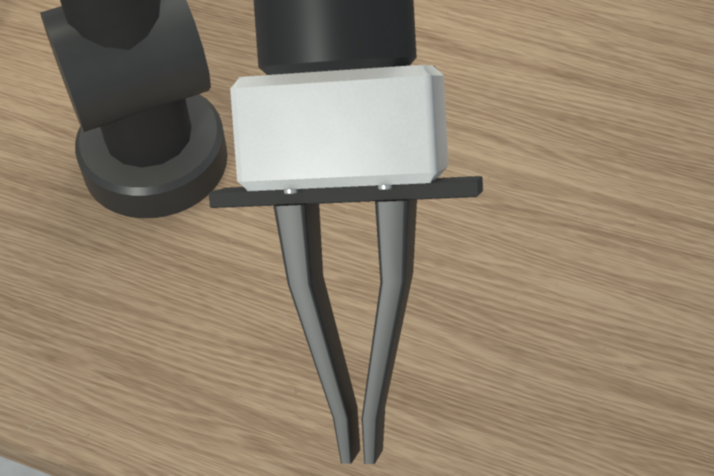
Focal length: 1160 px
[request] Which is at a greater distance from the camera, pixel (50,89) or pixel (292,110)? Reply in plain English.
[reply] Given pixel (50,89) and pixel (292,110), the farther one from the lens is pixel (50,89).
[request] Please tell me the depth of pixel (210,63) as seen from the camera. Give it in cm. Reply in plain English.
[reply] From the viewpoint of this photo, pixel (210,63) is 94.3 centimeters away.
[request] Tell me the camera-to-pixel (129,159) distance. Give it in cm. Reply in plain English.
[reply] Looking through the camera, pixel (129,159) is about 83.0 centimeters away.
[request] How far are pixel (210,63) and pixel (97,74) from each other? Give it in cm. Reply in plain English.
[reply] Pixel (97,74) lies at a distance from pixel (210,63) of about 20.7 centimeters.
